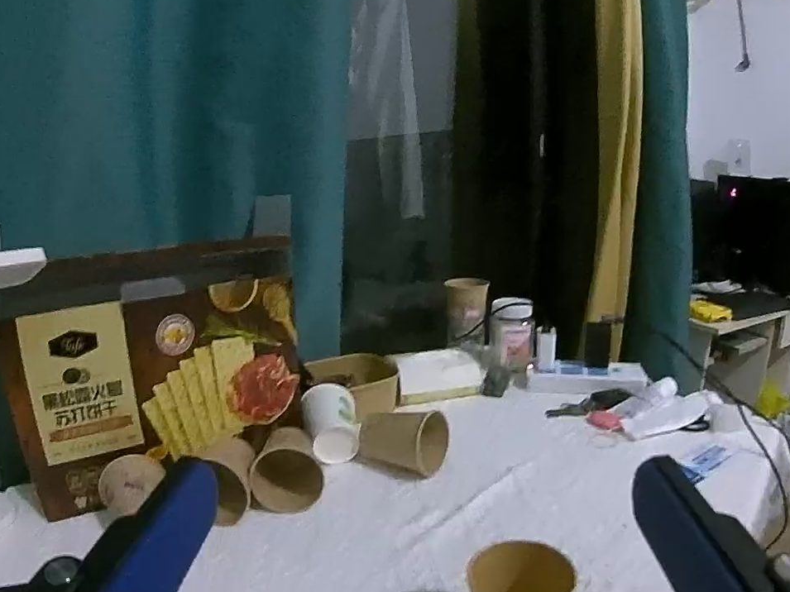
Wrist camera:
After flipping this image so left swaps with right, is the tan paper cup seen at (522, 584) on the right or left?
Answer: Left.
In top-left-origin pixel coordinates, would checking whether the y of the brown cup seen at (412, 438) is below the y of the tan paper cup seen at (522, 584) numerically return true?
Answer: Yes.
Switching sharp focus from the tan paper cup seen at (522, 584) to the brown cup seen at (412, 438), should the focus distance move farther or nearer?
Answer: Farther.
